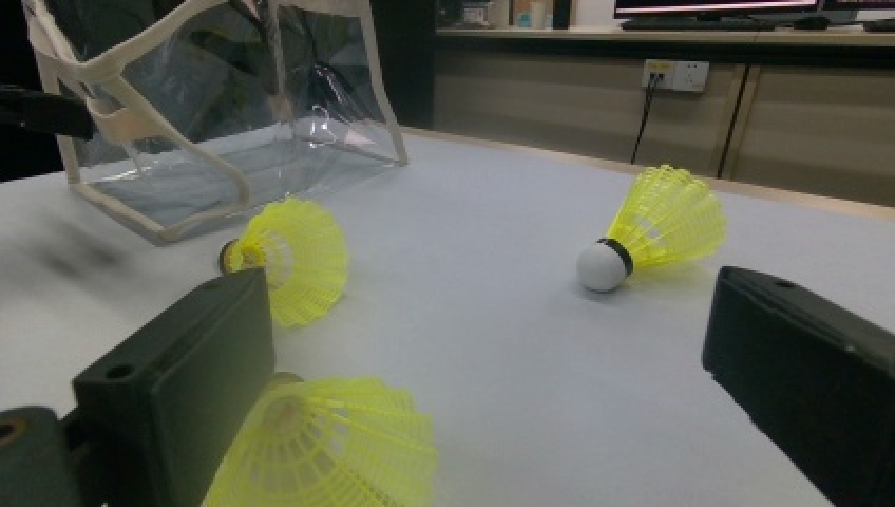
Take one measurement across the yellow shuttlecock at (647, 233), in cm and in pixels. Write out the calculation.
Real size ≈ 4.9 cm
Endpoints: (631, 189), (659, 265)
Size in pixels = √((659 - 631)² + (265 - 189)²) = 81 px
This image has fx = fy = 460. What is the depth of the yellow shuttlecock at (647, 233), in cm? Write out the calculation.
Depth = focal length × real size / size in pixels = 460 × 4.9 / 81 = 27.8 cm
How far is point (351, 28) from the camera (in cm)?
39.9
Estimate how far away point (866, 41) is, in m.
1.16
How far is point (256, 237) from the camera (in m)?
0.24
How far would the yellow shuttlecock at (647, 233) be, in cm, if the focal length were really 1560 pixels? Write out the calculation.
Depth = focal length × real size / size in pixels = 1560 × 4.9 / 81 = 94.4 cm
